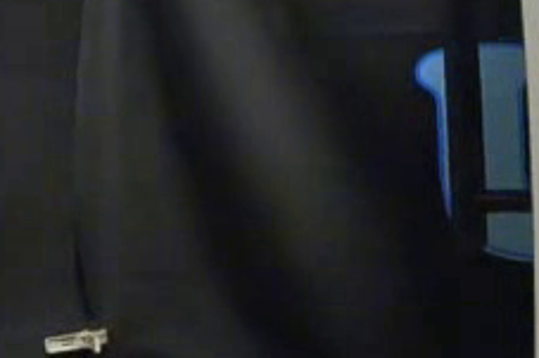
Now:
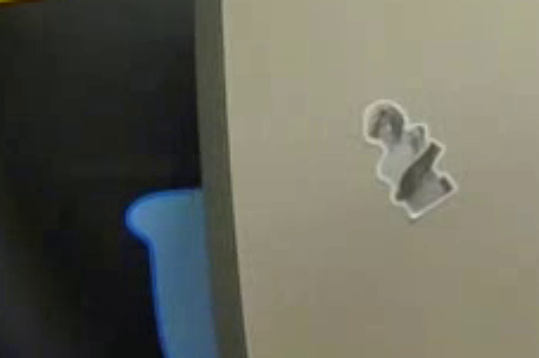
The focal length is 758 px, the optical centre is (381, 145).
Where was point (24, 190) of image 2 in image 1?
[319, 55]
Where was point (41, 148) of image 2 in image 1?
[336, 16]
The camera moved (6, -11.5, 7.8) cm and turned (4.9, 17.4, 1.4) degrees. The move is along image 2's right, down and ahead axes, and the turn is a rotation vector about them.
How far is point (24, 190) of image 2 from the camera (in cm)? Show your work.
In image 1: (319, 55)
Lens distortion: too large to triangulate
Depth ~ 89.4 cm
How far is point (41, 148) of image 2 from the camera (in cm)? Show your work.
In image 1: (336, 16)
Lens distortion: too large to triangulate
Depth ~ 90.2 cm
